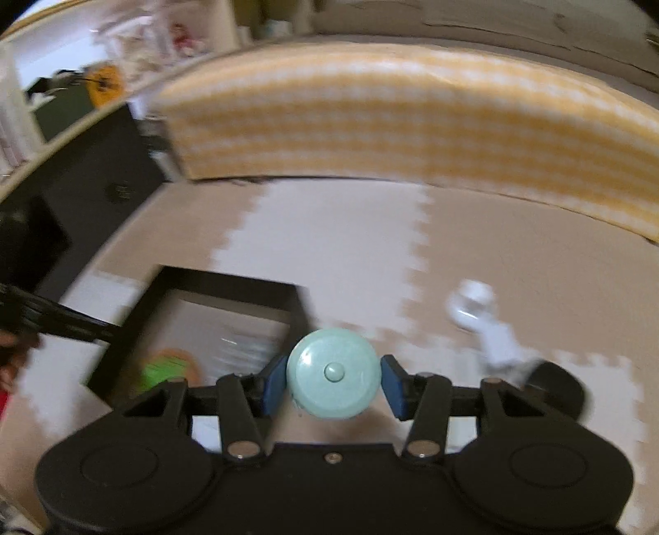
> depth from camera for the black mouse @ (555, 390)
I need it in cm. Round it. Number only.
21
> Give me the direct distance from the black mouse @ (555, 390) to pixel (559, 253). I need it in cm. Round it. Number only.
22
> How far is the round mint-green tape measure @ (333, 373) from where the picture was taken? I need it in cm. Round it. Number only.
13
